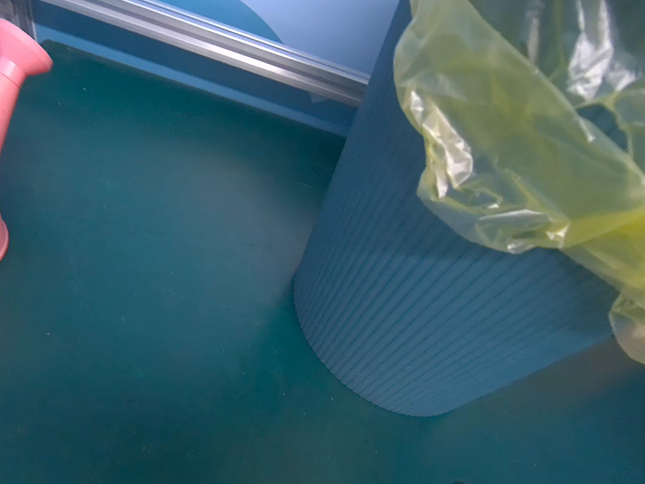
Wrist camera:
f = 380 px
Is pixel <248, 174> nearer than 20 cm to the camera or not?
nope

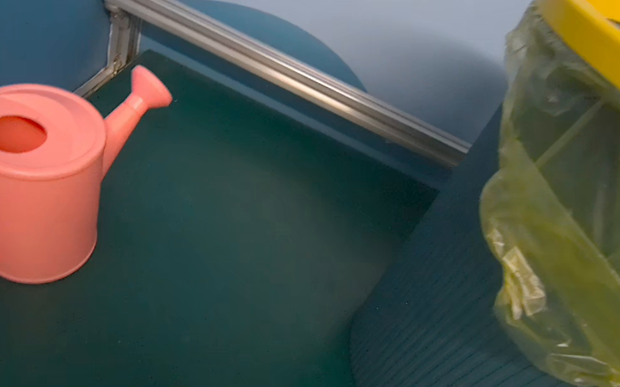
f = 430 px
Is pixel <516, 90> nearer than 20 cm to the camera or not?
nope

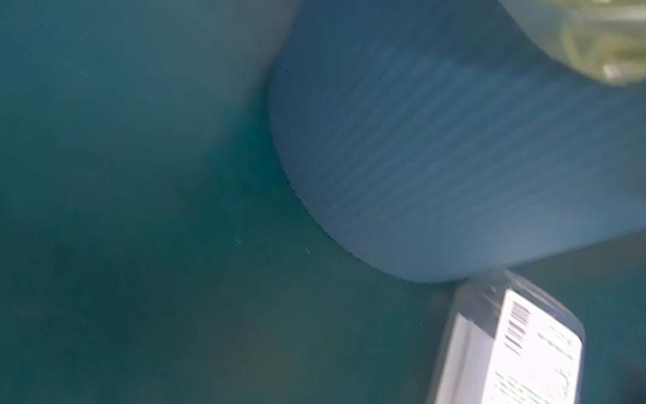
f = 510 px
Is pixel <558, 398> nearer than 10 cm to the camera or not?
nope

